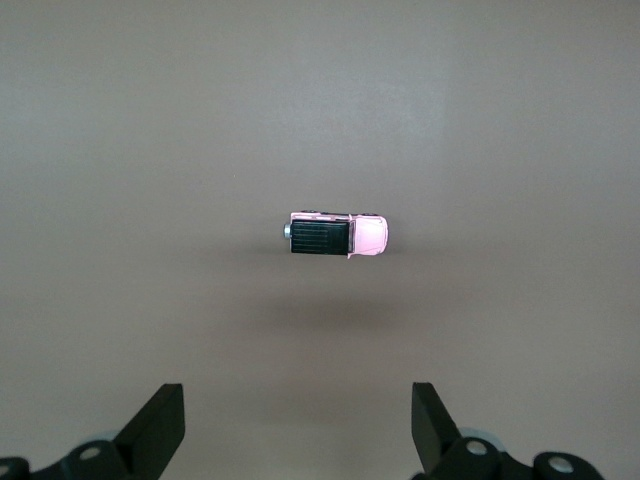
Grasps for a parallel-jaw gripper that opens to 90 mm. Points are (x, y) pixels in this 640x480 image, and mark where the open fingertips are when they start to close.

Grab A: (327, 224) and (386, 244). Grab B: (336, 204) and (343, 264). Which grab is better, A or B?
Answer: B

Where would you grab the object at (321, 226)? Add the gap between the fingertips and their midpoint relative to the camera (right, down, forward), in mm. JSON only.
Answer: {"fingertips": [[337, 259], [340, 207]], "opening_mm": 68, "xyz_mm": [21, -14, 503]}

